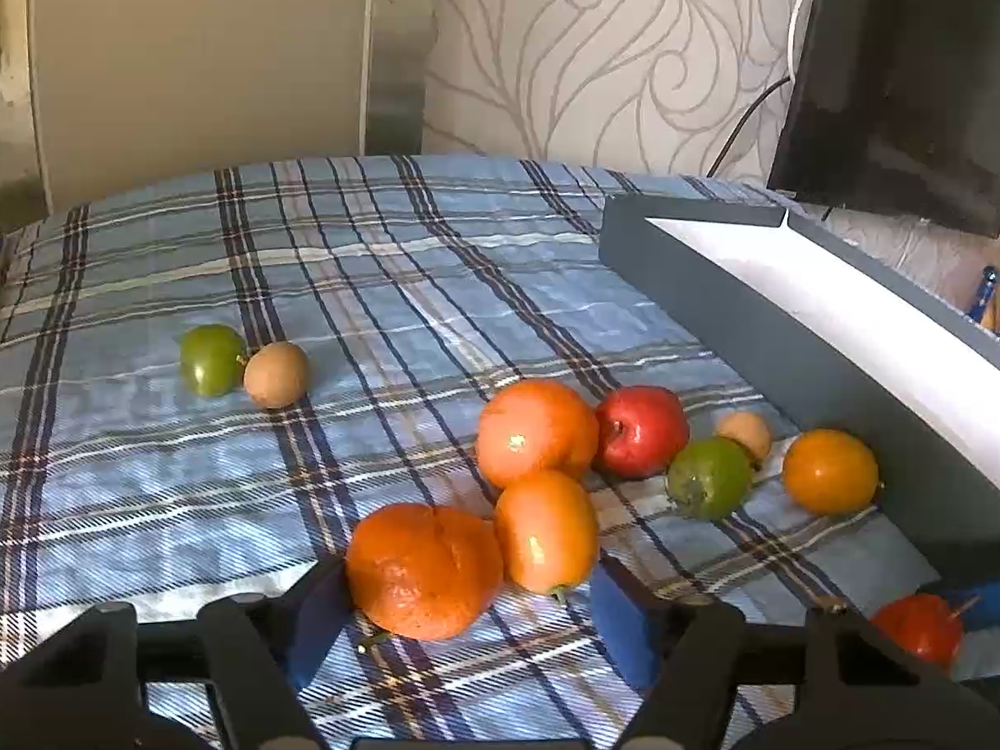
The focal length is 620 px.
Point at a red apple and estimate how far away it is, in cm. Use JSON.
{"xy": [640, 431], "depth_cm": 19.4}
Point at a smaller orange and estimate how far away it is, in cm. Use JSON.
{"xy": [547, 529], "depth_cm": 15.9}
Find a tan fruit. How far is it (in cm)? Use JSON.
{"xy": [745, 431], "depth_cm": 20.9}
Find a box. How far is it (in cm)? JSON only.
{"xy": [734, 319], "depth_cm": 26.6}
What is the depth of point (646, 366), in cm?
26.8
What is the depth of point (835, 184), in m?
0.69
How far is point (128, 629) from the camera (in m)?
0.08
